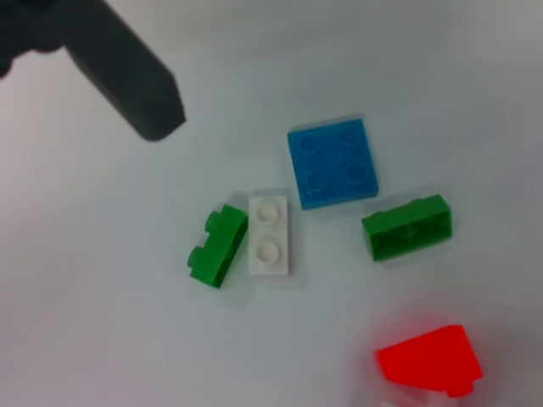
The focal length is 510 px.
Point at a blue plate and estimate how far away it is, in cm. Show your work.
Pixel: (333, 162)
Edges: (324, 122), (340, 202)
Span in pixels = sqrt((340 - 324)**2 + (202 - 122)**2) = 82 px
Physical span ~ 3.4 cm
Depth = focal length * physical span / span in pixels = 510 * 3.4 / 82 = 21.1 cm
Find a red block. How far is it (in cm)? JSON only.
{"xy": [429, 359], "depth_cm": 18.1}
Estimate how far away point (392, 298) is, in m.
0.200
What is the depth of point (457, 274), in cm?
20.0
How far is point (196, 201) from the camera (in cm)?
21.6
